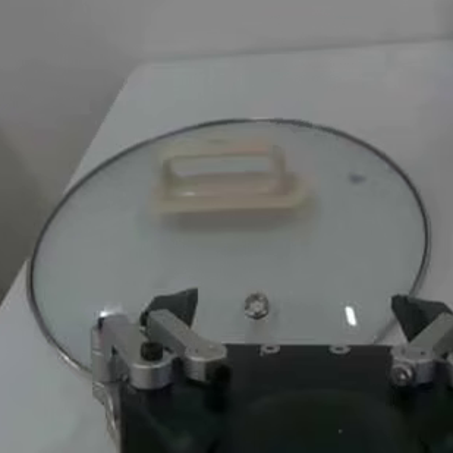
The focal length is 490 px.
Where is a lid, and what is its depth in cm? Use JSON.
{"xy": [263, 211], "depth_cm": 35.3}
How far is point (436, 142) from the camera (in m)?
0.417
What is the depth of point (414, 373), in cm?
14.1
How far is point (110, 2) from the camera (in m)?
0.572
